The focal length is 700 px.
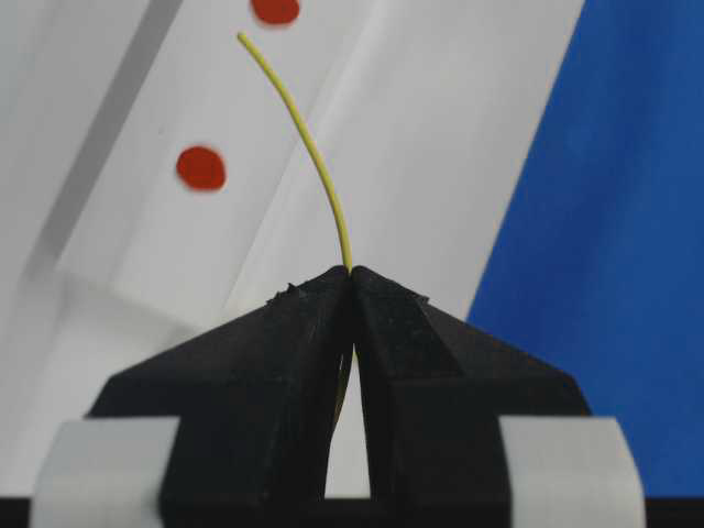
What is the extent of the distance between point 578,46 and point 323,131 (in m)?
0.120

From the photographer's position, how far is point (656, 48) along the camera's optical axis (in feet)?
0.991

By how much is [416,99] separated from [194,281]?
10.9 cm

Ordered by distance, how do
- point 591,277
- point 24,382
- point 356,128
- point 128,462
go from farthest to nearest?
point 591,277 > point 356,128 > point 24,382 > point 128,462

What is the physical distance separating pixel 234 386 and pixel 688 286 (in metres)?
0.276

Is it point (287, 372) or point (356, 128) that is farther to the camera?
point (356, 128)

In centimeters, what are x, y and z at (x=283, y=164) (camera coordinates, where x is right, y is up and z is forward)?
(-1.9, 3.2, 23.9)

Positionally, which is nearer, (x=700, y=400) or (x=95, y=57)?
(x=95, y=57)

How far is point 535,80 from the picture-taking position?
278mm

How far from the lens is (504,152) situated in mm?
273

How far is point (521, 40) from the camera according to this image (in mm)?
278

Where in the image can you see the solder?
(309, 144)

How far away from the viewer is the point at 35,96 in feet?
0.769

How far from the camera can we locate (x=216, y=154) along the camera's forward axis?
234mm

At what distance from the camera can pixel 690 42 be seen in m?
0.305

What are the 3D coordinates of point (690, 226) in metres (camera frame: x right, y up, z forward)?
(0.151, 0.014, 0.301)

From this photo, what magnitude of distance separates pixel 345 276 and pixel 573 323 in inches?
6.35

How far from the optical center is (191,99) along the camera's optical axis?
0.233 meters
